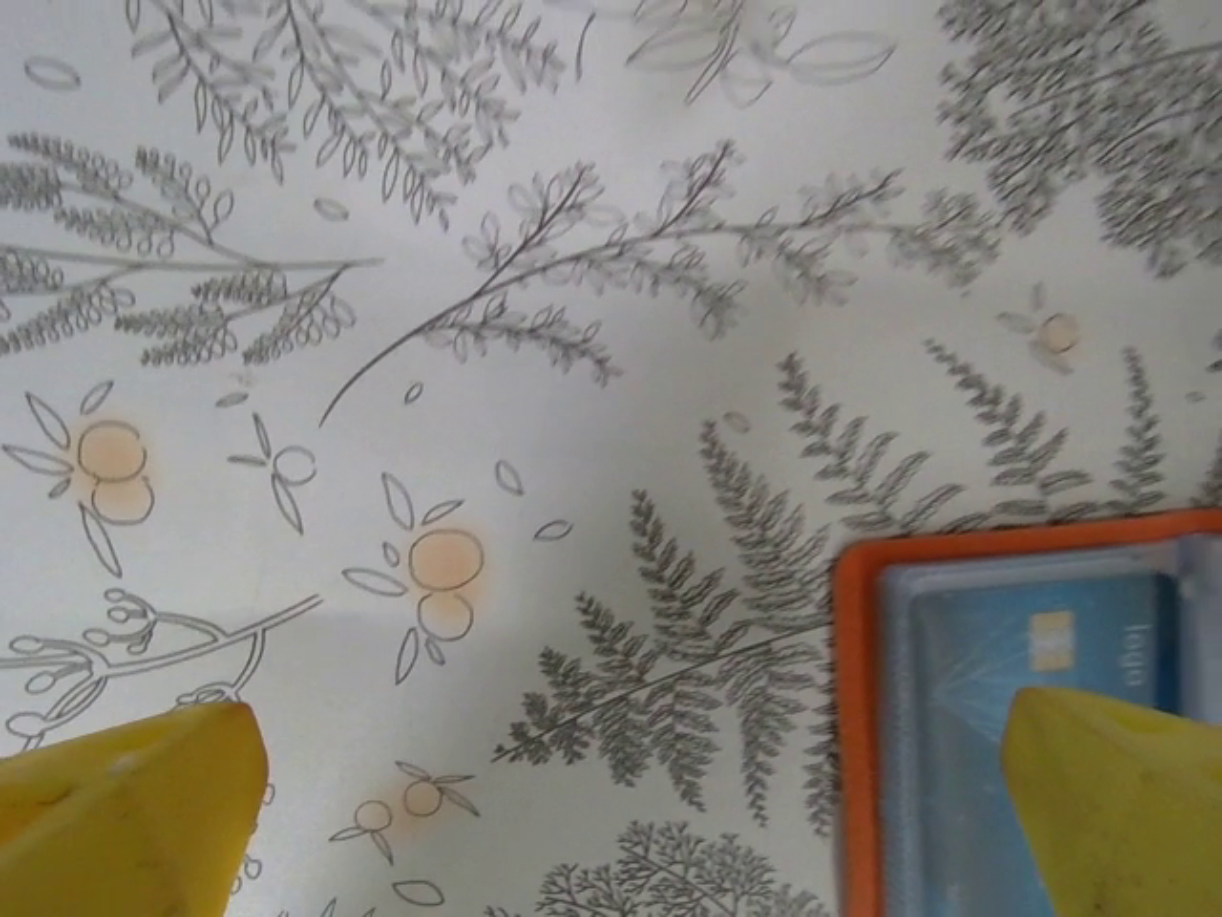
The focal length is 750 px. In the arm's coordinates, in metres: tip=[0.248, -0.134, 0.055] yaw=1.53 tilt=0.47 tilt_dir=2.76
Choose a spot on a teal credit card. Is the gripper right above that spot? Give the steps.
Teal credit card: pixel (1096, 635)
Where the gripper would land: (590, 644)
Gap right in the image ≈ 0.094 m
Gap up in the image ≈ 0.000 m
Image right, in the arm's axes = (cos(yaw), sin(yaw)) = (cos(1.53), sin(1.53)) = (0.041, 0.999)
Image up, in the arm's axes = (-sin(yaw), cos(yaw)) = (-0.999, 0.041)
Move = gap right * image right + gap up * image up = 0.094 * (0.041, 0.999) + 0.000 * (-0.999, 0.041) = (0.004, 0.094) m
New position = tip + move = (0.248, -0.134) + (0.004, 0.094) = (0.252, -0.040) m
Distance to move = sqrt(0.004^2 + 0.094^2) = 0.094 m
Lined up (within 0.02 m)? 0.094 >= 0.02, so no
